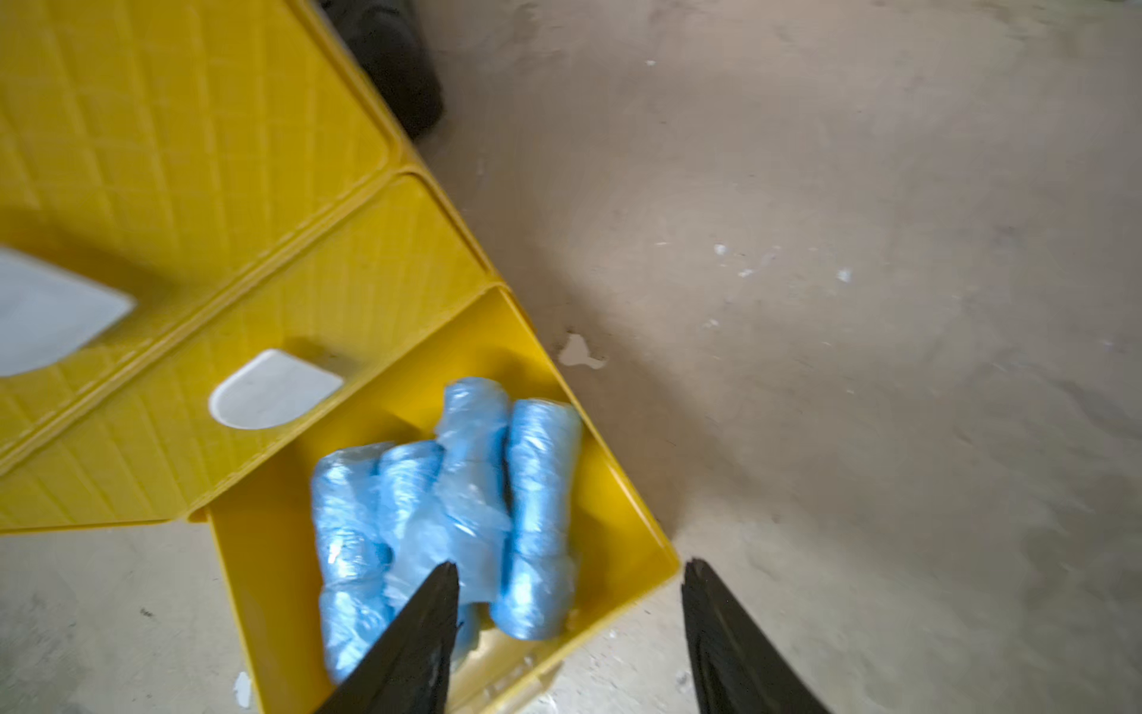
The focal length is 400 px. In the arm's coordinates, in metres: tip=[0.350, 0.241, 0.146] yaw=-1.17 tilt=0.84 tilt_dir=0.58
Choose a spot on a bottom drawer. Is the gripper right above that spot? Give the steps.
Bottom drawer: at (620, 576)
Going straight down, the gripper lands at: (618, 546)
Offset right in the image ≈ 0.000 m
Offset up in the image ≈ -0.014 m
Image right, in the arm's axes = (cos(yaw), sin(yaw)) = (cos(-1.17), sin(-1.17)) = (0.390, -0.921)
Image up, in the arm's axes = (-sin(yaw), cos(yaw)) = (0.921, 0.390)
Move = offset right · image right + offset up · image up = 0.000 · (0.390, -0.921) + (-0.014) · (0.921, 0.390) = (-0.013, -0.005) m
New position = tip + move = (0.350, 0.241) + (-0.013, -0.005) = (0.337, 0.236) m
Distance to move = √((-0.013)² + (-0.005)²) = 0.014 m
Lined up (within 0.02 m)? 0.014 < 0.02, so yes
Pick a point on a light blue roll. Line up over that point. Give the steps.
Light blue roll: at (410, 462)
Going straight down, the gripper lands at: (618, 546)
Offset right in the image ≈ -0.105 m
Offset up in the image ≈ 0.038 m
Image right, in the arm's axes = (cos(yaw), sin(yaw)) = (cos(-1.17), sin(-1.17)) = (0.390, -0.921)
Image up, in the arm's axes = (-sin(yaw), cos(yaw)) = (0.921, 0.390)
Move = offset right · image right + offset up · image up = -0.105 · (0.390, -0.921) + 0.038 · (0.921, 0.390) = (-0.006, 0.112) m
New position = tip + move = (0.350, 0.241) + (-0.006, 0.112) = (0.344, 0.353) m
Distance to move = √((-0.006)² + 0.112²) = 0.112 m
Lined up to begin with (within 0.02 m)? 0.112 ≥ 0.02, so no
